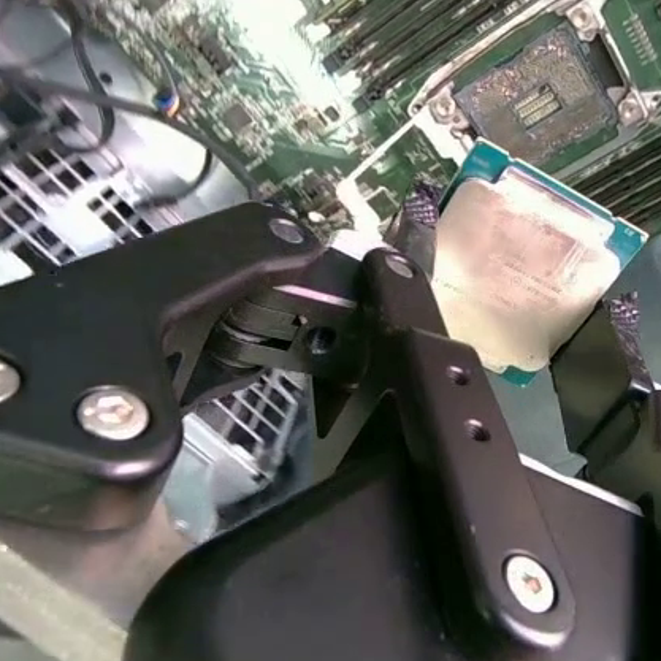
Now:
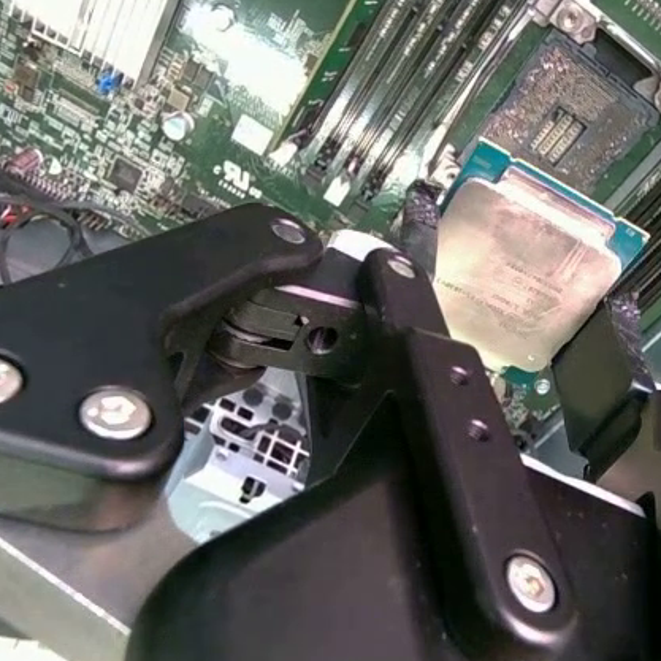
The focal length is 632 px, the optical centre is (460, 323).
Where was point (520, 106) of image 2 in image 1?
[518, 71]
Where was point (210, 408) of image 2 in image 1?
hidden
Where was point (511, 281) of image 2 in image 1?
moved
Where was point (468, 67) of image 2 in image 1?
[490, 23]
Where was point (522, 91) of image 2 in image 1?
[524, 59]
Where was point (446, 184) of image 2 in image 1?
[438, 112]
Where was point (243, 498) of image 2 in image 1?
hidden
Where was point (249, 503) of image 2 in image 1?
hidden
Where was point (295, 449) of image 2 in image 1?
hidden
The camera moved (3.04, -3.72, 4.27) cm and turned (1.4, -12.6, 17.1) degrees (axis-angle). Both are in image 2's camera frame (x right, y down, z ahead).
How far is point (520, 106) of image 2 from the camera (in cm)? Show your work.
Match in image 1: (518, 71)
Lens distortion: small
With the camera's turn undone = (518, 71) rotated by (-1.4, 12.6, -17.1) degrees = (582, 54)
Parallax in x = 582 - 520 = 62 px
Pixels from centre = 582 - 460 = 122 px
Depth = (focal length * move right - pixels from centre * move ahead) / parallax = (632 * 3.04 - 122 * 4.27) / 62 = (1921.28 - 520.94) / 62 = 1400.34 / 62 = 22.6 cm
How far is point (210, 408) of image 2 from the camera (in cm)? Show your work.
Match in image 1: hidden, so can't triangulate
Depth by eye ≈ 31.4 cm
